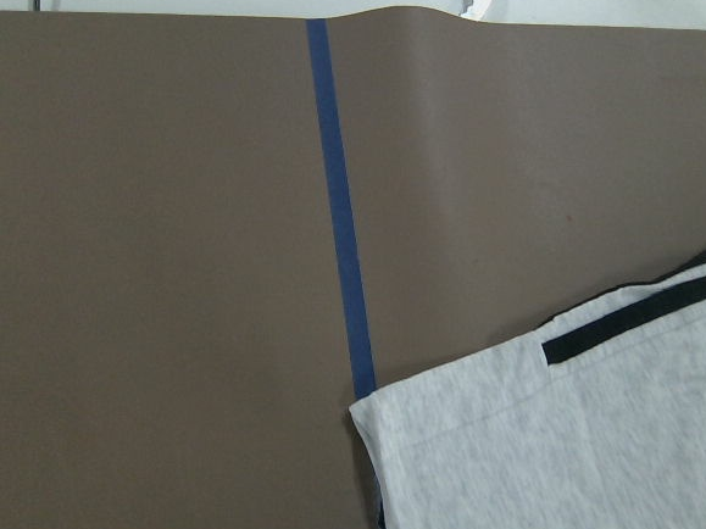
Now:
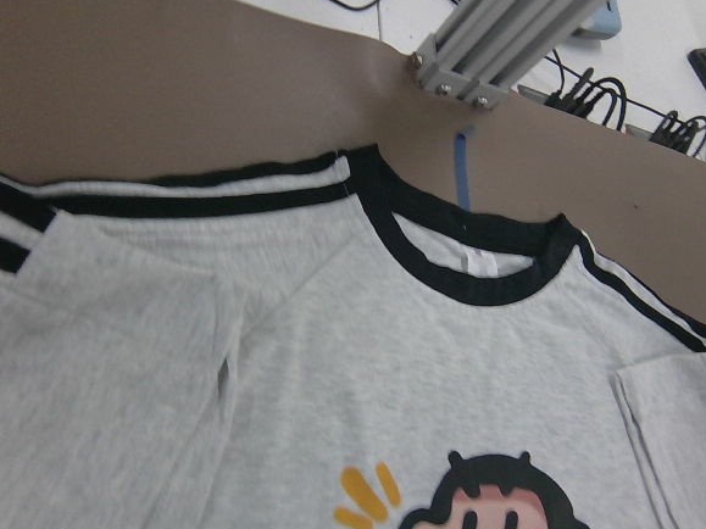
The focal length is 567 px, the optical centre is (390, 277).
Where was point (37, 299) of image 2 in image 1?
[683, 380]
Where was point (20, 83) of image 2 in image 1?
[601, 190]
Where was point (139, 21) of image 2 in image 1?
[649, 93]
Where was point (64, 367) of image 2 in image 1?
out of view
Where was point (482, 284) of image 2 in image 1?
out of view
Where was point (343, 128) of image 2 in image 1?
out of view
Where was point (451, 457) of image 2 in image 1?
out of view
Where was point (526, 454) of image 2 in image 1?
out of view
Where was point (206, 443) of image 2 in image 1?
out of view
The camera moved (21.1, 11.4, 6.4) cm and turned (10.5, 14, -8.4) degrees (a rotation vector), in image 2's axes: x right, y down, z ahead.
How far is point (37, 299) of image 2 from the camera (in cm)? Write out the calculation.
In image 1: (683, 380)
Lens distortion: small
Corrected for the turn = (683, 380) rotated by (-10.5, -14, 8.4) degrees = (511, 510)
Parallax in x = 511 − 37 = 474 px
Pixels from centre = 511 − 390 = 121 px
Depth = (focal length × move right − pixels from centre × move ahead) ÷ parallax = (567 × 21.1 − 121 × 6.4) ÷ 474 = (11963.7 − 774.4) ÷ 474 = 11189.3 ÷ 474 = 23.6 cm
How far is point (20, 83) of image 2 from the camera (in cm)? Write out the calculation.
In image 1: (601, 190)
Lens distortion: small
Corrected for the turn = (601, 190) rotated by (-10.5, -14, 8.4) degrees = (455, 317)
Parallax in x = 455 − 20 = 435 px
Pixels from centre = 455 − 390 = 65 px
Depth = (focal length × move right − pixels from centre × move ahead) ÷ parallax = (567 × 21.1 − 65 × 6.4) ÷ 435 = (11963.7 − 416) ÷ 435 = 11547.7 ÷ 435 = 26.5 cm
